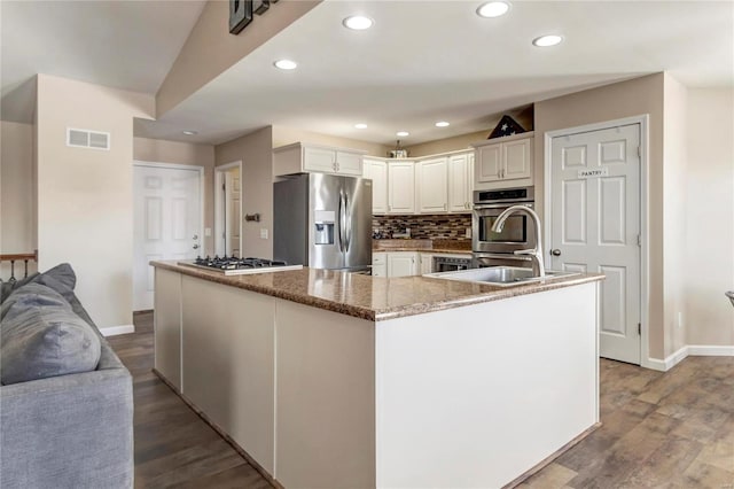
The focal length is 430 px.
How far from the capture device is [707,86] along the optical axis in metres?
3.82

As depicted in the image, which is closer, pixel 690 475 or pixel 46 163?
pixel 690 475

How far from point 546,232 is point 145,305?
523 cm

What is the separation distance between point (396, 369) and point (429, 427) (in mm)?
302

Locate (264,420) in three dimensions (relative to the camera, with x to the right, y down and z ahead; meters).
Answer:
(-0.48, 0.82, 2.01)

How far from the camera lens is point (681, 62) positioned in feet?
10.6

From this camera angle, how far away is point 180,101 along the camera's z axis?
421 cm

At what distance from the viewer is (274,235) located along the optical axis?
16.9 feet

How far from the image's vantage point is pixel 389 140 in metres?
5.99

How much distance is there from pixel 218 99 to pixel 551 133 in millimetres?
3105

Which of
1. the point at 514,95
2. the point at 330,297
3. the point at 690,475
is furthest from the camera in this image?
the point at 514,95

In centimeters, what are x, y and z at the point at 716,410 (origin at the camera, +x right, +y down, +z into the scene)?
(218, 103, 271)

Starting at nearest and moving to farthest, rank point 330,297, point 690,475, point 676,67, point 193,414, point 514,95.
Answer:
point 330,297
point 690,475
point 193,414
point 676,67
point 514,95

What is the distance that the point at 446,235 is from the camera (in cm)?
598

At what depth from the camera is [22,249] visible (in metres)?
5.21

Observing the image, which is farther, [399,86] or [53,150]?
[53,150]

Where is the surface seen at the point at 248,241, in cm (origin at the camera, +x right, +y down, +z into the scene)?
(-156, -4, 570)

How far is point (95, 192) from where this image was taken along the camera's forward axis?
458 centimetres

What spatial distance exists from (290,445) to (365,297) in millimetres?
759

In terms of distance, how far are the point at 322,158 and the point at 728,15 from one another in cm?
350

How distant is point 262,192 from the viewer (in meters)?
5.32

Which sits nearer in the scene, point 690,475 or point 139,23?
point 690,475

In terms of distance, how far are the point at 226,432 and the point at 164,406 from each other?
2.24ft
